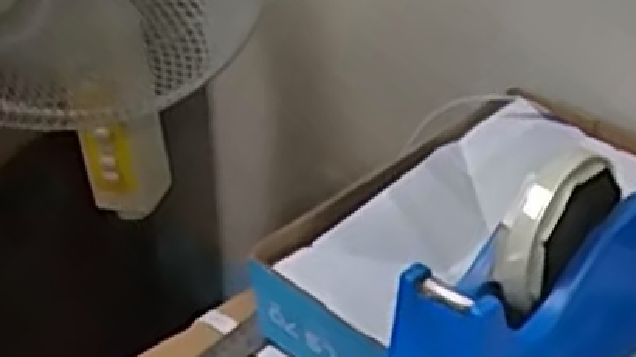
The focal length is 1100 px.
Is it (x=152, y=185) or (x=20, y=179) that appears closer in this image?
(x=152, y=185)

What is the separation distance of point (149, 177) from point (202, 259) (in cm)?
28.6

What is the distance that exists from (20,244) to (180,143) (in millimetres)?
746

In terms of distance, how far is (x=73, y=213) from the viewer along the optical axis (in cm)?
200.7

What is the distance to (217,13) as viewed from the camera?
121.8cm

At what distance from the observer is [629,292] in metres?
0.55

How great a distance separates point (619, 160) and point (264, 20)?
55.4 centimetres

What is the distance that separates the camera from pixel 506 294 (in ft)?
1.65

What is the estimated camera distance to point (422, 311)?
18.93 inches

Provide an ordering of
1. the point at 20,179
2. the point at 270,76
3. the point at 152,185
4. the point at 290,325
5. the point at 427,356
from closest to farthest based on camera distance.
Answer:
the point at 427,356
the point at 290,325
the point at 152,185
the point at 270,76
the point at 20,179

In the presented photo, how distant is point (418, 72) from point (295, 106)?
0.544 ft

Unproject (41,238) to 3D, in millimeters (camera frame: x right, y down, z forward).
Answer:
(-509, 110, 1993)

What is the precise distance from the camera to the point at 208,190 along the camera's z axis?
1.39 metres

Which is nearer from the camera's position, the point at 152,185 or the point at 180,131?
the point at 152,185

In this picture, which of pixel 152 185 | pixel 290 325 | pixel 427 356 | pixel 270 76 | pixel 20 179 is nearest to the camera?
pixel 427 356

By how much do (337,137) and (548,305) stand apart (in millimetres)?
916

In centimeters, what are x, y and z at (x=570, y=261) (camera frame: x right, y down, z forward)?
(11.3, 3.7, 50.0)

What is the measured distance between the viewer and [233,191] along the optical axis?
1406 millimetres

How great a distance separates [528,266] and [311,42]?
860 mm

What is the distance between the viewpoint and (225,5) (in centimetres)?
121.7

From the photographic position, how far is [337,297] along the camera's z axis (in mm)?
787

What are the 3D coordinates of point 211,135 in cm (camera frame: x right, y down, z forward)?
(-13.2, -5.3, 135.5)

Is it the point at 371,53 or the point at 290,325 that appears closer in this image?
the point at 290,325
